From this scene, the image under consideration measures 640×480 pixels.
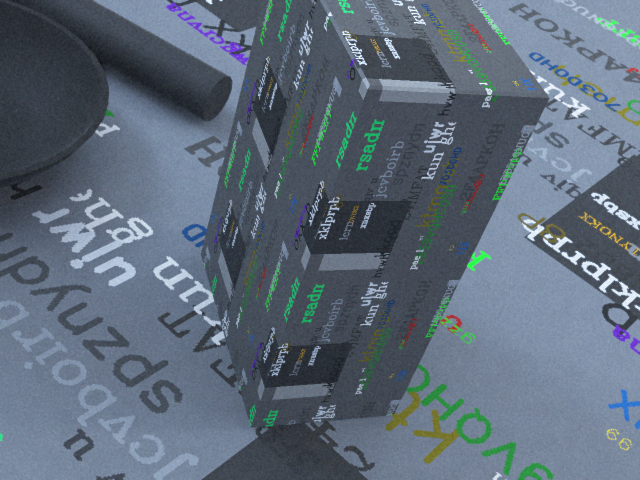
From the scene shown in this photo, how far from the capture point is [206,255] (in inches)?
16.21

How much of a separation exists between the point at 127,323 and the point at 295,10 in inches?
5.61

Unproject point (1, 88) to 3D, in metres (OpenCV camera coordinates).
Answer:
(-0.149, -0.071, 0.462)

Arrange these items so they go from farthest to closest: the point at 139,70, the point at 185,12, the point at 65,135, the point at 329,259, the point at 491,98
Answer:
the point at 185,12 → the point at 139,70 → the point at 65,135 → the point at 329,259 → the point at 491,98

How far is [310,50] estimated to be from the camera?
301mm

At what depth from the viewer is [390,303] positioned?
332 mm

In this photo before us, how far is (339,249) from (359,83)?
59mm

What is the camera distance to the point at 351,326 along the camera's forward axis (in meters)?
0.334

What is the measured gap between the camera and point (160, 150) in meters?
0.466

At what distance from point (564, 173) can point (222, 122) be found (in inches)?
7.47

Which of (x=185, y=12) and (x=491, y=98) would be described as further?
(x=185, y=12)

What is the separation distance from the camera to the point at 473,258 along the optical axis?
466 millimetres

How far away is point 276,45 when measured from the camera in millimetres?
329

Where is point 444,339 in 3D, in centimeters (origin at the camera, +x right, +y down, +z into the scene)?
(5.3, 4.2, 42.1)

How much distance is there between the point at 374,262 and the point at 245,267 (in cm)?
6.6

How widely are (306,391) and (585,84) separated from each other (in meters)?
0.355

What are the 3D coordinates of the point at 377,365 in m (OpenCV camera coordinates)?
(0.021, 0.045, 0.355)

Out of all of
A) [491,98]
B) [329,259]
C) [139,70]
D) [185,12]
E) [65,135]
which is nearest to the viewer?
[491,98]

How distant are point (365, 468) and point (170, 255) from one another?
0.124 metres

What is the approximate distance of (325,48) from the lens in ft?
0.951

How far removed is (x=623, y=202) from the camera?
0.535 meters

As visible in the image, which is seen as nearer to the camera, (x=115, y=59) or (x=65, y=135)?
(x=65, y=135)
